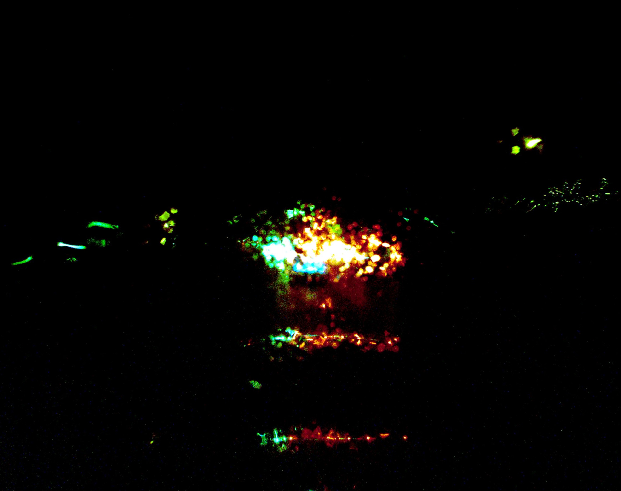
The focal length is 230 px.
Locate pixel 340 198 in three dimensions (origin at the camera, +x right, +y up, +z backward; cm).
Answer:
(592, 1061, -5473)

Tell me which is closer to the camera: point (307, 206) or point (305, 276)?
point (305, 276)

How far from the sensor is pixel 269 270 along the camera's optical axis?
14.1 meters

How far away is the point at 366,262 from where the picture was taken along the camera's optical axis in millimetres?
10777

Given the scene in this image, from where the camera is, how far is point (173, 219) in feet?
92.8

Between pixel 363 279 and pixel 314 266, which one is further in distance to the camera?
pixel 363 279

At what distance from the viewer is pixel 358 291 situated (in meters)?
7.44

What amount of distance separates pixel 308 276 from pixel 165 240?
42.2 metres

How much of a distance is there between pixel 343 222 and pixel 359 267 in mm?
45259

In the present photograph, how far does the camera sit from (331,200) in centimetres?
5490

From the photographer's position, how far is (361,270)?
35.4 ft

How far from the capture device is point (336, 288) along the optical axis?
26.4 ft

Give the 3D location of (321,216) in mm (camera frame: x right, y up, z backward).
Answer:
(1599, 6512, -55629)

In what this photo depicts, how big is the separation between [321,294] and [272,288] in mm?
2315

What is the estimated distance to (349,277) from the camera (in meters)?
10.7

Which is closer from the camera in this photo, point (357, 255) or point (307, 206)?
point (357, 255)

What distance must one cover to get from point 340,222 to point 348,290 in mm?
48504

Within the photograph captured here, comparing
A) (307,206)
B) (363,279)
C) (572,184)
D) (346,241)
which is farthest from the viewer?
(346,241)

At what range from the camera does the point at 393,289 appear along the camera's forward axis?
7629 mm

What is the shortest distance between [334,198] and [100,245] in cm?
4280

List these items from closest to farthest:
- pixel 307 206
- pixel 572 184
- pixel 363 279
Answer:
pixel 363 279 → pixel 572 184 → pixel 307 206

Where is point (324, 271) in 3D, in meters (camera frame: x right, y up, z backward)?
(0.39, -1.11, -9.71)

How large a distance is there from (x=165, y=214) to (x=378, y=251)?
22.3 m
